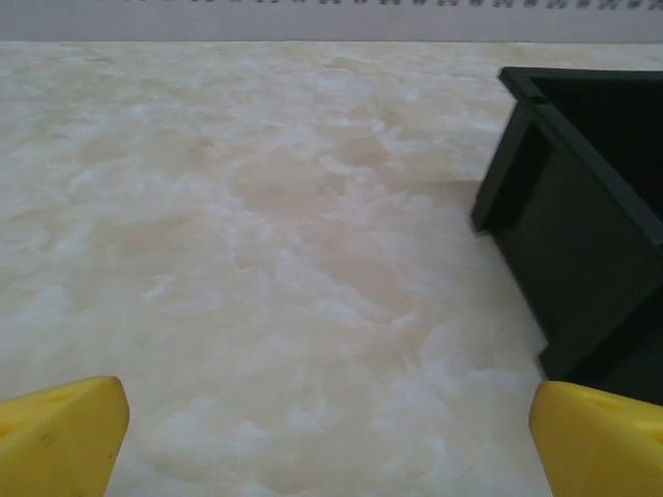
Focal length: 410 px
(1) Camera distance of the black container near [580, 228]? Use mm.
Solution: 157 mm.
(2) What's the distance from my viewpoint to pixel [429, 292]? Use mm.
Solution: 202 mm.
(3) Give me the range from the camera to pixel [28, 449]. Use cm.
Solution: 6.5 cm.
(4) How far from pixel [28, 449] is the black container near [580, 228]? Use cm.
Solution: 17.8 cm.
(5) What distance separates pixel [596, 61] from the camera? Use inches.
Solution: 16.5 in.
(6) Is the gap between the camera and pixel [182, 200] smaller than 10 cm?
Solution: No.
